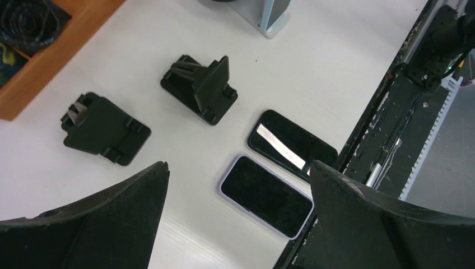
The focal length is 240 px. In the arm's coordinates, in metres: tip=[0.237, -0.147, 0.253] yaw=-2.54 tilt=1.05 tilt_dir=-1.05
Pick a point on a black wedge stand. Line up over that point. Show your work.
Black wedge stand: at (195, 82)
Spot straight below the gripper: (220, 171)
Error right in the image ≈ -0.037 m
Error up in the image ≈ 0.114 m
Image right, in the arm's axes = (cos(yaw), sin(yaw)) = (cos(-2.54), sin(-2.54)) = (-0.824, -0.566)
Image up, in the arm's axes = (-sin(yaw), cos(yaw)) = (0.566, -0.824)
Move = error right · image right + error up · image up = -0.037 · (-0.824, -0.566) + 0.114 · (0.566, -0.824) = (0.095, -0.073) m
New position = tip + move = (0.237, -0.147) + (0.095, -0.073) = (0.332, -0.220) m
Distance to move = √(0.095² + (-0.073)²) = 0.120 m
Lined up before the move (within 0.02 m)? 0.120 ≥ 0.02, so no
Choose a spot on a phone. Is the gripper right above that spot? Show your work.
Phone: at (259, 193)
Spot straight below the gripper: (220, 171)
Error right in the image ≈ 0.062 m
Error up in the image ≈ -0.034 m
Image right, in the arm's axes = (cos(yaw), sin(yaw)) = (cos(-2.54), sin(-2.54)) = (-0.824, -0.566)
Image up, in the arm's axes = (-sin(yaw), cos(yaw)) = (0.566, -0.824)
Move = error right · image right + error up · image up = 0.062 · (-0.824, -0.566) + (-0.034) · (0.566, -0.824) = (-0.070, -0.007) m
New position = tip + move = (0.237, -0.147) + (-0.070, -0.007) = (0.167, -0.154) m
Distance to move = √((-0.070)² + (-0.007)²) = 0.070 m
Lined up (within 0.02 m)? 0.070 ≥ 0.02, so no
